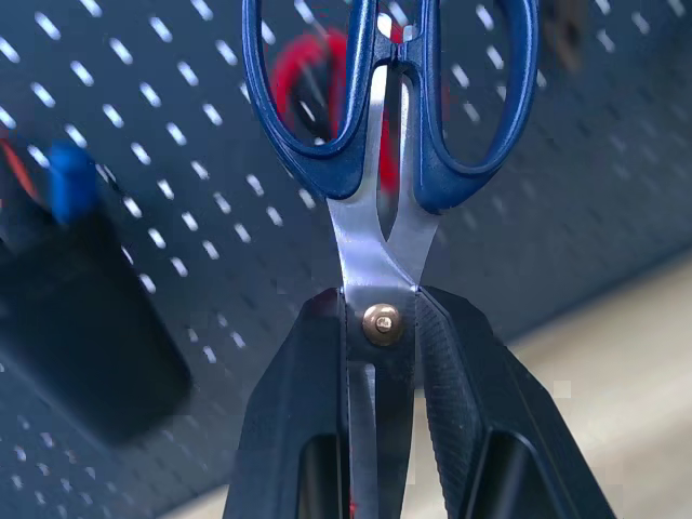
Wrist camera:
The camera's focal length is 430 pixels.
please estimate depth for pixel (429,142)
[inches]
3.5 in
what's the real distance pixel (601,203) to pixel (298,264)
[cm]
18.5 cm
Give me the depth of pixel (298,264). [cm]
24.5 cm
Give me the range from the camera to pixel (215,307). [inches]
9.7 in
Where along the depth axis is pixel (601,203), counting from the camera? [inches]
10.1 in
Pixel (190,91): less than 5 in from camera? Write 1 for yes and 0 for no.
0
